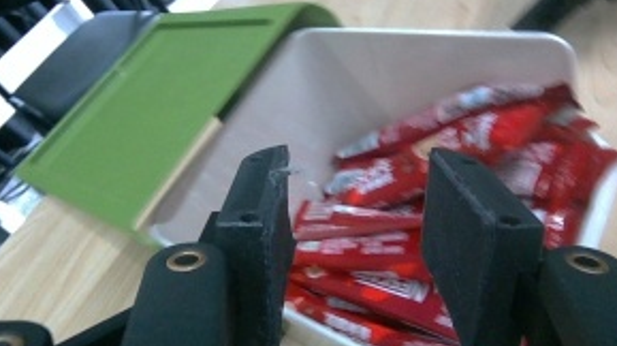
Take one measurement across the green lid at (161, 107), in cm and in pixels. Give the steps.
Actual span ≈ 13.8 cm
Endpoints: (69, 202), (260, 7)
Span in the image = sqrt((260 - 69)^2 + (202 - 7)^2) = 273 px
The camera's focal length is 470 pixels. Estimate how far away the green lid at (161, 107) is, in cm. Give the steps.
Depth = focal length * actual span / span in the image = 470 * 13.8 / 273 = 23.8 cm
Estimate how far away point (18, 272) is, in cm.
42.2
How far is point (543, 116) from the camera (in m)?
0.18
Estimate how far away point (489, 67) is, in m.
0.19
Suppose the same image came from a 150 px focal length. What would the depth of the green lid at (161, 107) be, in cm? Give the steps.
Depth = focal length * actual span / span in the image = 150 * 13.8 / 273 = 7.6 cm
